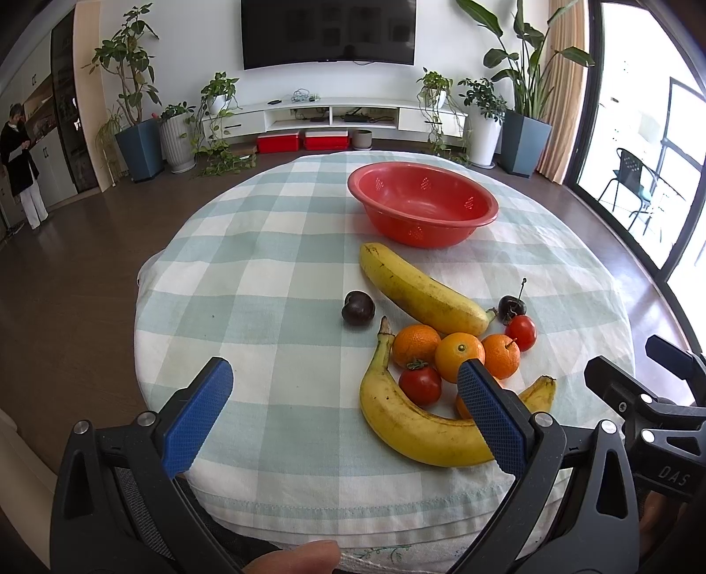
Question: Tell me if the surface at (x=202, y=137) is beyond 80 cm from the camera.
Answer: yes

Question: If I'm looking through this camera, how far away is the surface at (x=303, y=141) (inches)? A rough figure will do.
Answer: 81 in

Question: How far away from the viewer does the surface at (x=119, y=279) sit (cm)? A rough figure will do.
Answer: 103 cm

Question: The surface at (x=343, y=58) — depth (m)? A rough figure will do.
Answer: 1.61 m

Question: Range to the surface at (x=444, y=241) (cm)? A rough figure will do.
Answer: 31 cm

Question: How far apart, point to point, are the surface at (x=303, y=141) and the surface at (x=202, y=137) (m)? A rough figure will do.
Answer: 0.86 m

